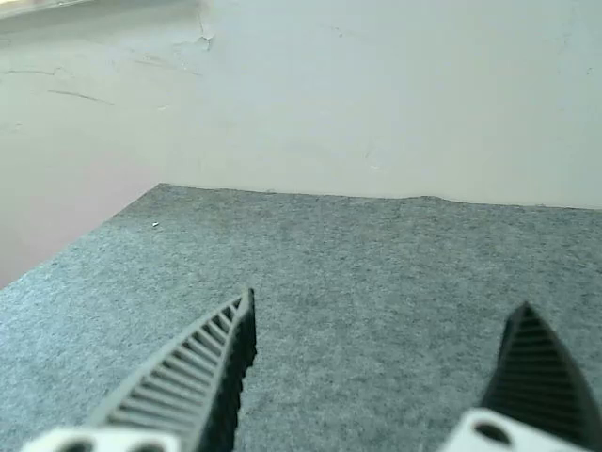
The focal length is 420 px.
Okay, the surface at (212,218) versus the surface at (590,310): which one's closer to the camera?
surface at (590,310)
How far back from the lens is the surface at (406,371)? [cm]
27
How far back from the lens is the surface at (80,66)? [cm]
56
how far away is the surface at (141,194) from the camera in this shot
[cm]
64
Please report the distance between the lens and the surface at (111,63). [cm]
54
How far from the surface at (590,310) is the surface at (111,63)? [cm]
57
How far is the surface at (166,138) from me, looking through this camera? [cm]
57
